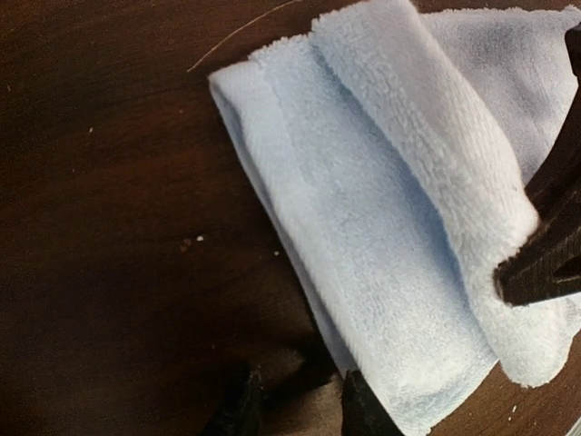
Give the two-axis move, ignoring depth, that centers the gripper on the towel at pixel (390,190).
Right: 2.9cm, up: 5.8cm.
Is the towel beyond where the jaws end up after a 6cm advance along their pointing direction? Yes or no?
No.
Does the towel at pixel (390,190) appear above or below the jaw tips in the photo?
Above.
